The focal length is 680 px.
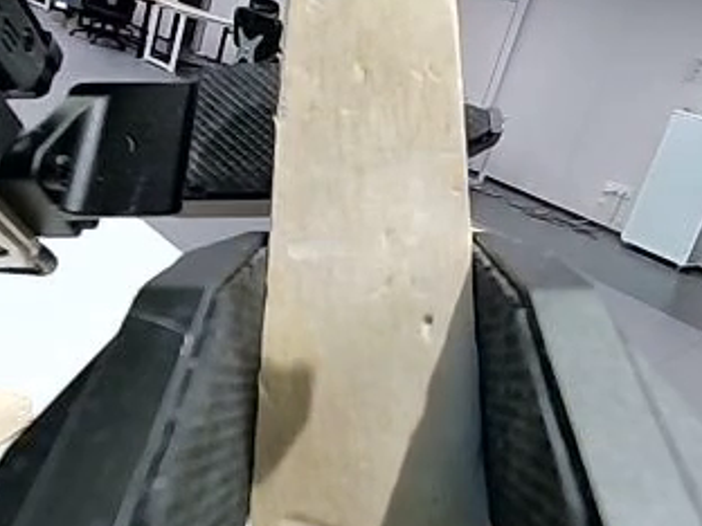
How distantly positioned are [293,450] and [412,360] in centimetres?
1.8

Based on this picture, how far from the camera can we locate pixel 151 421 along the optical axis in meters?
0.062

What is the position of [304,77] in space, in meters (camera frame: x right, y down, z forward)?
(-0.007, -0.028, 0.101)

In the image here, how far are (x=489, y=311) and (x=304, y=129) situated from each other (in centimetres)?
3.8

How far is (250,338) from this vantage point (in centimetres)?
8.3

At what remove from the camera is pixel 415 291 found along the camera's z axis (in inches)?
3.50

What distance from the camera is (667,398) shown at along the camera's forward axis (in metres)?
0.062

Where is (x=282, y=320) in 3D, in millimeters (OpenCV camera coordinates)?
(-9, 7, 88)

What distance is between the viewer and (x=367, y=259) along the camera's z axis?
91mm

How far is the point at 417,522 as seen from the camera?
3.18 inches

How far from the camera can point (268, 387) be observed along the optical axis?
8.6 centimetres

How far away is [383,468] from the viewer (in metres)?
0.082

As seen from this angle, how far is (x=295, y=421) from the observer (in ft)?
0.277

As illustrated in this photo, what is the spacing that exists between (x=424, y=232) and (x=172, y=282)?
3.4cm

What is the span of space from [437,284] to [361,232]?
0.041 ft

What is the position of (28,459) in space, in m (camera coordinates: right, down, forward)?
(-0.027, 0.016, 0.061)
